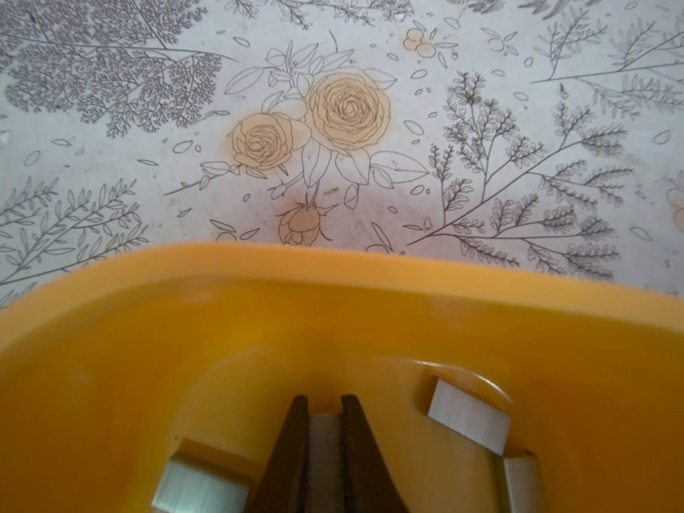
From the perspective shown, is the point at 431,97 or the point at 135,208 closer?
the point at 135,208

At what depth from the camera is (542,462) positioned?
0.102 m

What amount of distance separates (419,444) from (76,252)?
0.141m

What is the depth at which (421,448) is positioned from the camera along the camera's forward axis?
100mm

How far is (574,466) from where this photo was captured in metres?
0.098

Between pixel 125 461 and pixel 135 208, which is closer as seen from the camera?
pixel 125 461

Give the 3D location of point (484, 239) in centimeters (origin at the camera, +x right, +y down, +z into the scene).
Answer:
(5.9, -0.7, 12.4)

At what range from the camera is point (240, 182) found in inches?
4.61

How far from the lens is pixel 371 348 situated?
4.17 inches

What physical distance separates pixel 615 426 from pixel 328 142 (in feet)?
0.419

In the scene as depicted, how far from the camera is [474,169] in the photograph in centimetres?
13.0

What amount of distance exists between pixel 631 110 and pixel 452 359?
14.9 centimetres

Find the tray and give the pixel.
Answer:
(232,275)

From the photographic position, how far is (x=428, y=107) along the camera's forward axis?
135mm

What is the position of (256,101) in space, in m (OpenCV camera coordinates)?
(-0.039, -0.066, 0.126)

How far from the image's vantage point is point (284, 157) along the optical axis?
12.2 cm

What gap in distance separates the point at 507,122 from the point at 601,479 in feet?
0.423

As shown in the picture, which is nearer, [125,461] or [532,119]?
[125,461]
